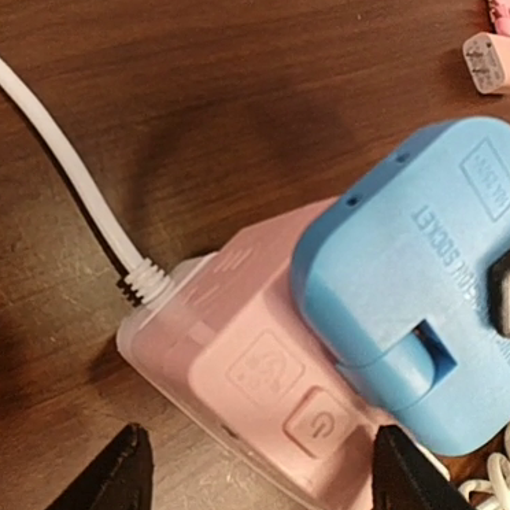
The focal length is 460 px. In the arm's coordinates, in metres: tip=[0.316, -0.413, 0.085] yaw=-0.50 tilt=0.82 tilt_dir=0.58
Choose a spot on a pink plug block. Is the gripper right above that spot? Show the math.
Pink plug block: at (228, 350)
Where the gripper would land: (262, 448)
Gap right in the image ≈ -0.012 m
Gap up in the image ≈ 0.023 m
Image right, in the arm's axes = (cos(yaw), sin(yaw)) = (cos(-0.50), sin(-0.50)) = (0.878, -0.479)
Image up, in the arm's axes = (-sin(yaw), cos(yaw)) = (0.479, 0.878)
Move = gap right × image right + gap up × image up = -0.012 × (0.878, -0.479) + 0.023 × (0.479, 0.878) = (0.000, 0.026) m
Target = tip + move = (0.316, -0.413) + (0.000, 0.026) = (0.316, -0.387) m
Distance to move = √(0.000² + 0.026²) = 0.026 m
Lined up (within 0.02 m)? 0.026 ≥ 0.02, so no
